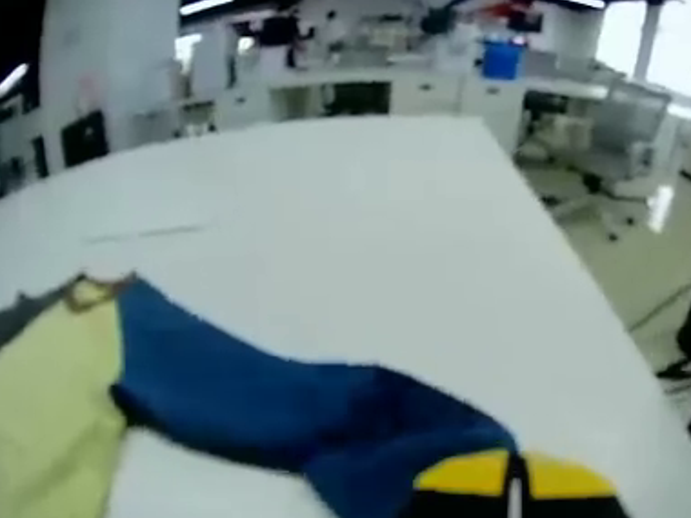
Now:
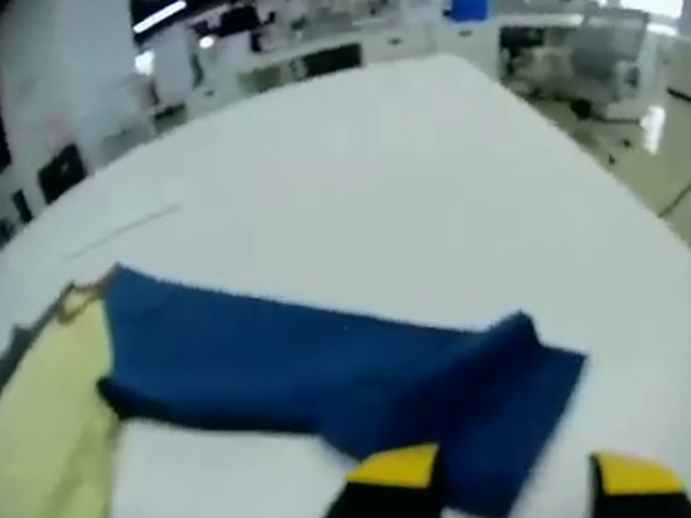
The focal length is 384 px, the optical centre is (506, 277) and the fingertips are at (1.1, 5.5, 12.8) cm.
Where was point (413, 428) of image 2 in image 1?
[388, 486]
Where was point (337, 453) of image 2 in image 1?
[318, 497]
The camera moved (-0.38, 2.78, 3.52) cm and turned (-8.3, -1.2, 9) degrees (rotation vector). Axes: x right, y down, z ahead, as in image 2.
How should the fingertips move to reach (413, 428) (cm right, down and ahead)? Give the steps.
Match in image 1: (388, 486)
Lens distortion: too large to triangulate
Depth by eye ≈ 13.6 cm
Right of the camera ≈ -3.6 cm
Down from the camera ≈ 5.8 cm
From the fingertips = (right, down, depth) - fingertips = (-3.6, 5.8, 13.6) - (1.1, 5.5, 12.8) = (-4.7, 0.3, 0.8) cm
Between the fingers? maybe
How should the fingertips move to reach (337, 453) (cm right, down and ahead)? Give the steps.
Match in image 1: (318, 497)
Lens distortion: too large to triangulate
Depth by eye ≈ 14.0 cm
Right of the camera ≈ -7.2 cm
Down from the camera ≈ 7.5 cm
From the fingertips = (right, down, depth) - fingertips = (-7.2, 7.5, 14.0) - (1.1, 5.5, 12.8) = (-8.3, 2.0, 1.2) cm
Between the fingers? no
